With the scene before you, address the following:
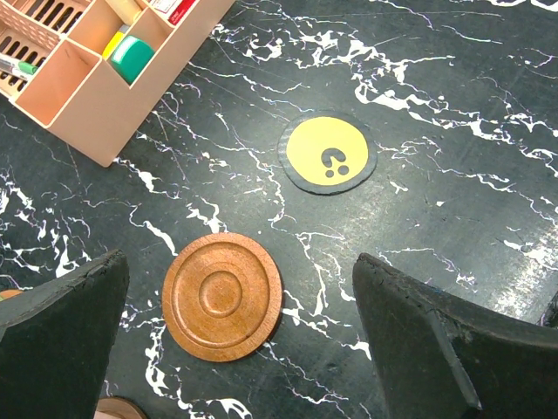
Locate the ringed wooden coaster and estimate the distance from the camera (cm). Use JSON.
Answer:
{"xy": [222, 298], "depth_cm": 32.4}

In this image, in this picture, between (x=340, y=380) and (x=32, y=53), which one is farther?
(x=32, y=53)

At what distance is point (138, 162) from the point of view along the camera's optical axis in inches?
15.55

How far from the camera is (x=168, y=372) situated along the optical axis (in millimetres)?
318

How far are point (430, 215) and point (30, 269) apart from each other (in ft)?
1.312

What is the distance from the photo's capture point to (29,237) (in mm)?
395

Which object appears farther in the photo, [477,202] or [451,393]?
[477,202]

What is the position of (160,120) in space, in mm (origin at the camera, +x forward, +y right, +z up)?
(405, -130, 97)

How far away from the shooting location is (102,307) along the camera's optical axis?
117mm

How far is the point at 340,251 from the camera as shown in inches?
12.63

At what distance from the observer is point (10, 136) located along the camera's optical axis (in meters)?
0.452

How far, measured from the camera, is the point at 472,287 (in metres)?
0.292

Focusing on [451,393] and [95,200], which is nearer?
[451,393]

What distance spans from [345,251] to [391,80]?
0.549 ft

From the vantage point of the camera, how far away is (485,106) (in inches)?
13.15

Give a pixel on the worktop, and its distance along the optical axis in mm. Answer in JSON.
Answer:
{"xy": [450, 131], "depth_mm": 334}

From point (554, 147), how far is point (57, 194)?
1.563 feet

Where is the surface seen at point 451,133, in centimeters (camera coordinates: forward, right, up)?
(33.3, 14.5, 6.5)

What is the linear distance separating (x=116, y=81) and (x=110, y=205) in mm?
126
